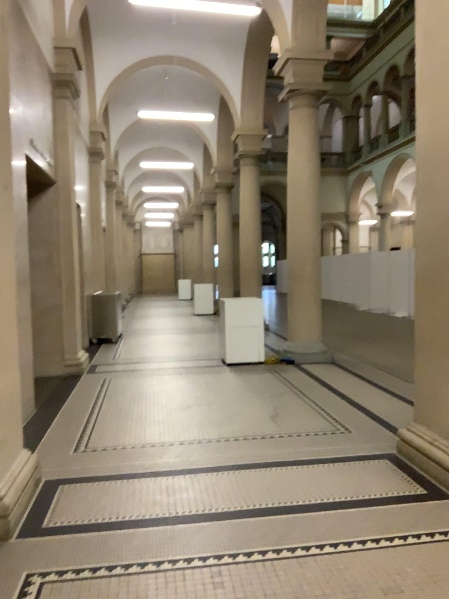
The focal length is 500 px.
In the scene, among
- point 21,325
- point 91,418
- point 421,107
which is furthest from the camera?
point 91,418

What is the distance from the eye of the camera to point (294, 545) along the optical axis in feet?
8.76

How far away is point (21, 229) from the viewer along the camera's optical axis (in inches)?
130

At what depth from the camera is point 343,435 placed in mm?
4340

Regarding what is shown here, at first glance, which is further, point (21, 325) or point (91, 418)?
point (91, 418)

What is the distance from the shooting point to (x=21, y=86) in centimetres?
364

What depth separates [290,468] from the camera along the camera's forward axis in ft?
12.1

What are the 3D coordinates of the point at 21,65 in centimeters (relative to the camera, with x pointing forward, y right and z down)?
(364, -148, -168)

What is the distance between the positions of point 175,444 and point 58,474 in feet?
3.23

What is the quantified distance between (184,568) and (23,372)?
1.78 meters

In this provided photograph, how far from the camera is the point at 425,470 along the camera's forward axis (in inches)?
138

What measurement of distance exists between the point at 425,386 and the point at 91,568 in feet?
8.36

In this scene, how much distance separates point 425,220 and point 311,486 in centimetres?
203

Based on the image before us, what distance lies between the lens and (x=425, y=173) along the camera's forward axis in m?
3.62

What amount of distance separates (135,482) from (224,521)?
860 millimetres

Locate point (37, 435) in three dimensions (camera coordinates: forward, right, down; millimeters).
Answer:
(4457, -1667, 1218)

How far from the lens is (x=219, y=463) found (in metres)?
3.82

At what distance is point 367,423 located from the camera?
4.61 metres

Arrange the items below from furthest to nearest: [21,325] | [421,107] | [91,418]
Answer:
[91,418] → [421,107] → [21,325]

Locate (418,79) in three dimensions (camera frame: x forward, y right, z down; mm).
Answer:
(3611, 1388, -1566)

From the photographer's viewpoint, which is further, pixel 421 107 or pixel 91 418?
pixel 91 418

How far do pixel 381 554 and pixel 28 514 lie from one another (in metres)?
2.06
